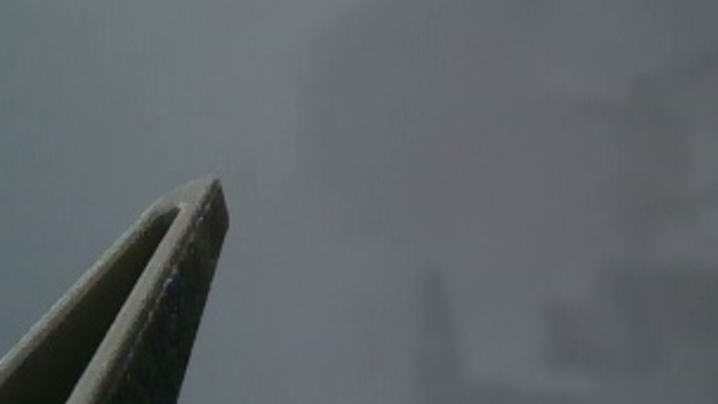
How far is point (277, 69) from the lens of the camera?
29.9cm

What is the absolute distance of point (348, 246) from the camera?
0.937 feet

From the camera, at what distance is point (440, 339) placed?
272mm

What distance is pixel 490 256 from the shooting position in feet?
0.880

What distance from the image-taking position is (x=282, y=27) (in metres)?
0.300

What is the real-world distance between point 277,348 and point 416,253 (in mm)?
65

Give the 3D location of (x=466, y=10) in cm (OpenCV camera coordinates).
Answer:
(4.0, -6.9, 27.7)

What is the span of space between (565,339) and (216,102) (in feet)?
0.524

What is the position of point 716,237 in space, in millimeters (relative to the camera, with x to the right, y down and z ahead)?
(120, 12, 244)

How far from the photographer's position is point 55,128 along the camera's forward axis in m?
0.329

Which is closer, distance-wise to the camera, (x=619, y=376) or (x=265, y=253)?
(x=619, y=376)

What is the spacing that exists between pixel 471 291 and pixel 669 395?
0.076m

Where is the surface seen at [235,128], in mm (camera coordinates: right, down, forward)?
(-46, -28, 303)

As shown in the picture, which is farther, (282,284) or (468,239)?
(282,284)

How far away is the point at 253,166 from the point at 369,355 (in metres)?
0.084

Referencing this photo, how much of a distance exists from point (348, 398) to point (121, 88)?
152 millimetres

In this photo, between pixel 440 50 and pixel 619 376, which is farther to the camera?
pixel 440 50

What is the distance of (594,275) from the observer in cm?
25.6

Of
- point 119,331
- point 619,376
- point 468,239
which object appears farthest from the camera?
point 468,239

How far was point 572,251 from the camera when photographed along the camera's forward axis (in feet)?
0.850

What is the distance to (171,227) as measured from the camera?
111mm

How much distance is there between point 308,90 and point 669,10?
13.3 centimetres

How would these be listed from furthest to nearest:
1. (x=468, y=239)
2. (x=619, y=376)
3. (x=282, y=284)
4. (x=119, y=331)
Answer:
(x=282, y=284), (x=468, y=239), (x=619, y=376), (x=119, y=331)
